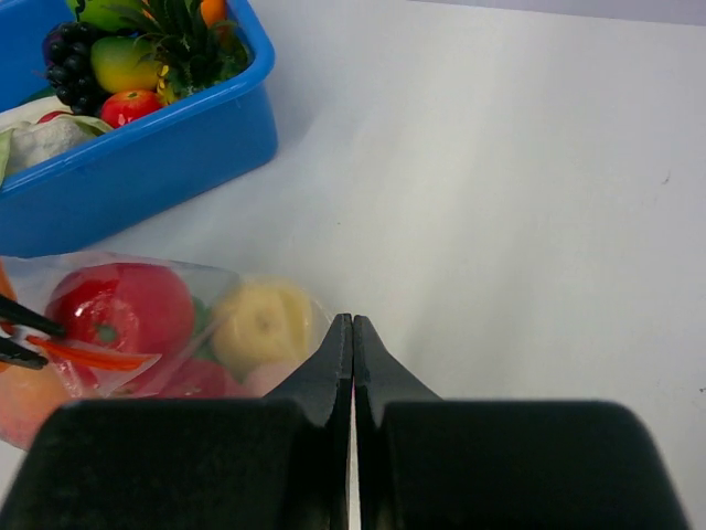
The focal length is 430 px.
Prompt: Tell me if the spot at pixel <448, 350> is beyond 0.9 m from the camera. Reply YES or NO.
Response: NO

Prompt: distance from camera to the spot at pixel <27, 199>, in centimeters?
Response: 36.5 cm

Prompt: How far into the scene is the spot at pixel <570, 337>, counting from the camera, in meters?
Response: 0.345 m

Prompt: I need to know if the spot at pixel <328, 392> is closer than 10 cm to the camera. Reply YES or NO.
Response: YES

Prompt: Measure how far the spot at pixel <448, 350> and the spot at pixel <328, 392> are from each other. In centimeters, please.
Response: 28.8 cm

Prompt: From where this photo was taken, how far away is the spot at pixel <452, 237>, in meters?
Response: 0.403 m

